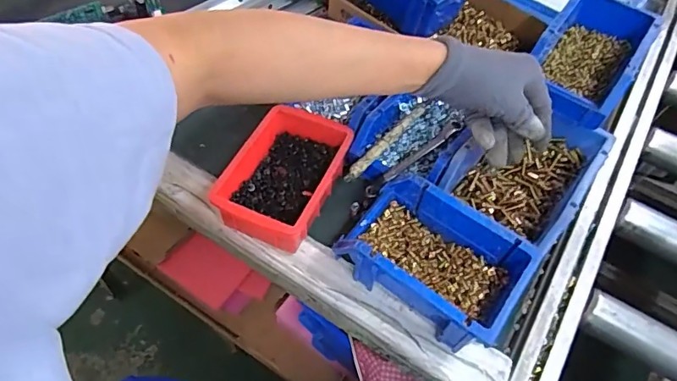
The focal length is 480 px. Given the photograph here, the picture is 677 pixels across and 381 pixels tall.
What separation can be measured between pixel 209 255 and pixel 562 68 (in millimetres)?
641

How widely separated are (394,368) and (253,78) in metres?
0.39

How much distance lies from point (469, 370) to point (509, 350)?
1.95 inches

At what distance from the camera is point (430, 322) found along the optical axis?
457mm

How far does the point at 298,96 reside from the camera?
0.38m

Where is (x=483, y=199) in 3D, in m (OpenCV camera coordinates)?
(0.153, 0.009, 0.502)

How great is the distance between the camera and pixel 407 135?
55.2 centimetres

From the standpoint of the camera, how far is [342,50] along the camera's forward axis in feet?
1.22

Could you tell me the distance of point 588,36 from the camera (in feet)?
1.90

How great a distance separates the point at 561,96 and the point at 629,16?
0.17 meters

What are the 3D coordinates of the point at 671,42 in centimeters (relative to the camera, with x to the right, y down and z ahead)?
(54.0, -24.0, 77.2)

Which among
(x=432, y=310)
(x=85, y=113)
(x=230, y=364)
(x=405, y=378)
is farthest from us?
(x=230, y=364)

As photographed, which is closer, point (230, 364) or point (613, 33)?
point (613, 33)

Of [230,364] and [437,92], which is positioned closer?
[437,92]

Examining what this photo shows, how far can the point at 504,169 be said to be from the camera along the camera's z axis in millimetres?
543

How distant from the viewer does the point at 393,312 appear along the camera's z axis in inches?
18.04

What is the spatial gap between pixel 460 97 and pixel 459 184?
133mm

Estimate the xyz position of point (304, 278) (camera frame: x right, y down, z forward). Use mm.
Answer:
(-34, 86, 469)

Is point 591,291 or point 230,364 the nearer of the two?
point 591,291

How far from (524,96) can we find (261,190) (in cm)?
27.1

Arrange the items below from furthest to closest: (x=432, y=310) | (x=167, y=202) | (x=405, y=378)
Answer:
1. (x=405, y=378)
2. (x=167, y=202)
3. (x=432, y=310)

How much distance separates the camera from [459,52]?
0.39 meters

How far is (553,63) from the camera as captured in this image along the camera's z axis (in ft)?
1.82
